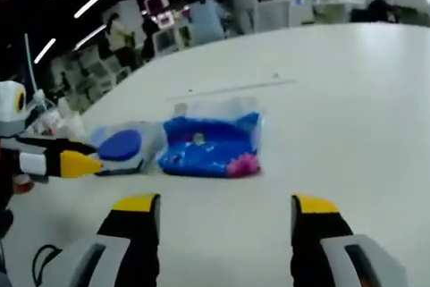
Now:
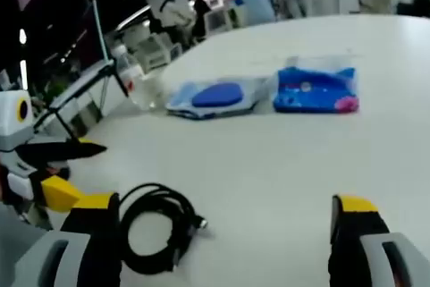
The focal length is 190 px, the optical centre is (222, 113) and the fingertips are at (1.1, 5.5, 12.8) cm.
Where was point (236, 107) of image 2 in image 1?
[127, 165]
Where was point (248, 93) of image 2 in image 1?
[144, 145]
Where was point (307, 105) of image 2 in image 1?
[195, 166]
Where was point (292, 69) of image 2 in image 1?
[181, 119]
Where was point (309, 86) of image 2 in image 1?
[203, 138]
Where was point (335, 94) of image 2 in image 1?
[232, 150]
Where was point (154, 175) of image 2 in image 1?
[50, 237]
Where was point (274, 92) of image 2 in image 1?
[164, 147]
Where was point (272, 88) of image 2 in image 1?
[163, 141]
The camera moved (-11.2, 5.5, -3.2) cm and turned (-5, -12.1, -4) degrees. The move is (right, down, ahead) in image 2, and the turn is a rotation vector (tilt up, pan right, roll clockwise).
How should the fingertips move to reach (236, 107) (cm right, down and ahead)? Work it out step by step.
Same point in image 1: (127, 165)
Lens distortion: too large to triangulate
Estimated depth ≈ 30.8 cm
Right of the camera = (x - centre x) × depth / focal length = (236 - 222) × 30.8 / 190 = 2.3 cm
Down from the camera = (y - centre y) × depth / focal length = (107 - 113) × 30.8 / 190 = -1.0 cm
Offset = (right, down, depth) - fingertips = (2.3, -1.0, 30.8) - (1.1, 5.5, 12.8) = (1.2, -6.5, 18.0) cm
Between the fingers? no
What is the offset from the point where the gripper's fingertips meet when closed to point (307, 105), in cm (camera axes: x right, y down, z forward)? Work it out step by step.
Same point in image 1: (195, 166)
Lens distortion: too large to triangulate
Estimated depth ≈ 25.5 cm
Right of the camera ≈ 12.3 cm
Down from the camera ≈ -1.2 cm
Offset = (right, down, depth) - fingertips = (12.3, -1.2, 25.5) - (1.1, 5.5, 12.8) = (11.2, -6.7, 12.7) cm
Between the fingers? no
